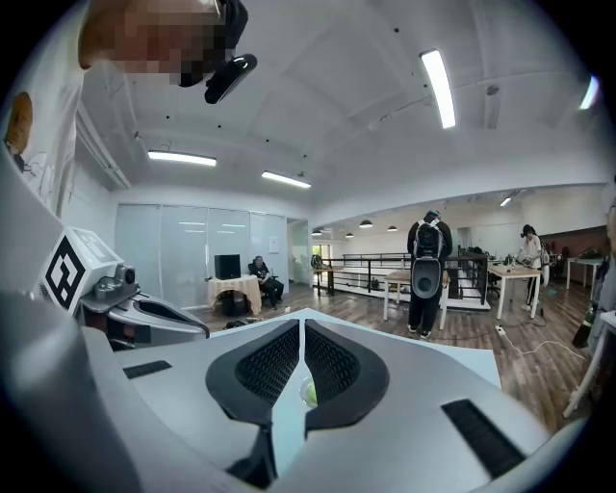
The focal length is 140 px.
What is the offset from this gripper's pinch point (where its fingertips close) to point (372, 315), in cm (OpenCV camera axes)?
(118.5, 117.9, 226.5)

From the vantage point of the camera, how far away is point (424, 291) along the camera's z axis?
58.29 inches

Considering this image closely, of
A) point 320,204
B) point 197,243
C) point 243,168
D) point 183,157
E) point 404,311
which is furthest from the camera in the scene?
point 320,204

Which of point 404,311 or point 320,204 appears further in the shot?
point 320,204

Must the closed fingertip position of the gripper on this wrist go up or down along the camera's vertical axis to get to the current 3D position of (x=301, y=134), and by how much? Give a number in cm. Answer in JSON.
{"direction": "up", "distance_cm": 244.0}

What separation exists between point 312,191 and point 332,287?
3.23 metres

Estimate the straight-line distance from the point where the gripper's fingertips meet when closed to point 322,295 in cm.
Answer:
398.0

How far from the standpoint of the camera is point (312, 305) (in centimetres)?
309.5

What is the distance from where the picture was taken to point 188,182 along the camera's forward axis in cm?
273.2

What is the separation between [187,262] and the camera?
268.2 centimetres

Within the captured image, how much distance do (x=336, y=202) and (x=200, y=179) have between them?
3.67m

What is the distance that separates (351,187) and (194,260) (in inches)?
168.13

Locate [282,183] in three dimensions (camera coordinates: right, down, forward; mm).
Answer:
(-749, -1967, 4259)

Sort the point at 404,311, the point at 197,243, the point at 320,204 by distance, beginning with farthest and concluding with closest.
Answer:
the point at 320,204 > the point at 197,243 > the point at 404,311

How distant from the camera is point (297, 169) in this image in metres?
3.80

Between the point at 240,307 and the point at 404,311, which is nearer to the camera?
the point at 404,311

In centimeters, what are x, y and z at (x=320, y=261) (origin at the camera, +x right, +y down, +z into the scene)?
(37.3, 37.5, 380.2)

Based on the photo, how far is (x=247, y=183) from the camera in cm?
364.1

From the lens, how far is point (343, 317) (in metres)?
2.44

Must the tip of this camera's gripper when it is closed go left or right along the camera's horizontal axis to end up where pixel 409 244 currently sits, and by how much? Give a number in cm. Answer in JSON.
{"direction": "right", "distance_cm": 137.0}

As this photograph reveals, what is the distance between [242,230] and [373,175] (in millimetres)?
3556

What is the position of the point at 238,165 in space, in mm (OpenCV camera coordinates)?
(-1784, -2138, 3310)

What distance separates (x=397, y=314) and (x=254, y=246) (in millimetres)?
3544

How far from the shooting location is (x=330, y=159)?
11.414 ft

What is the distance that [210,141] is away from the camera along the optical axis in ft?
7.46

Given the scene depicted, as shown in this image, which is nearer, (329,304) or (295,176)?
(329,304)

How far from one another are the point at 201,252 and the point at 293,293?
262.4 centimetres
